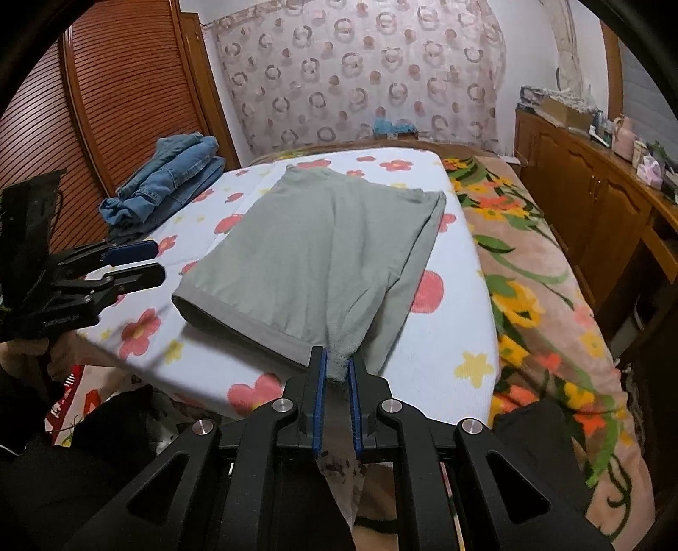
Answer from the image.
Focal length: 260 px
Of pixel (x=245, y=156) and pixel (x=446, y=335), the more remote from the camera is pixel (x=245, y=156).
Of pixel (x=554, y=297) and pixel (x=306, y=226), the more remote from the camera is pixel (x=554, y=297).
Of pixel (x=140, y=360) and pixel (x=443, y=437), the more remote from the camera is pixel (x=140, y=360).
